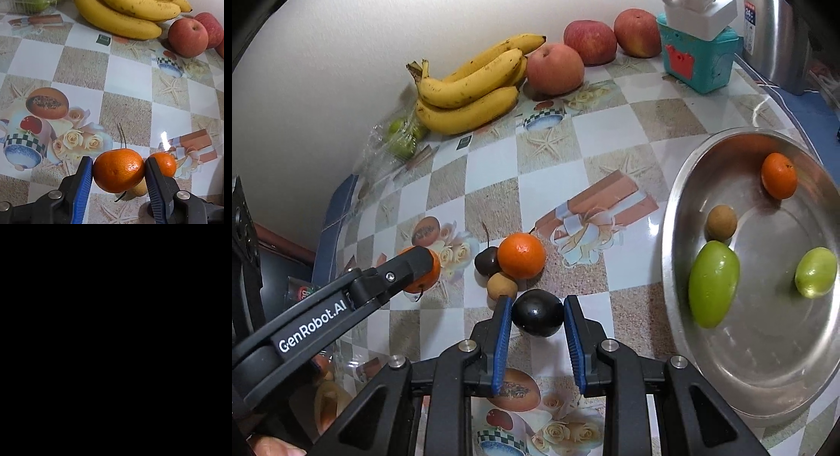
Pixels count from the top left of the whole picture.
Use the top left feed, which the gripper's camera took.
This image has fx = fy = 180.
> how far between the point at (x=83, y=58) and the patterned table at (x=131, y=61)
Around 71 millimeters
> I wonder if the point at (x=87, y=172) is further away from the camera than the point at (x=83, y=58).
No
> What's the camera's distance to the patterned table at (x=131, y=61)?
Around 256 millimeters
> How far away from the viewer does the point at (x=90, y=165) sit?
Around 113 millimeters
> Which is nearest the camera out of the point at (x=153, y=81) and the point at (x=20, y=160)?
The point at (x=20, y=160)
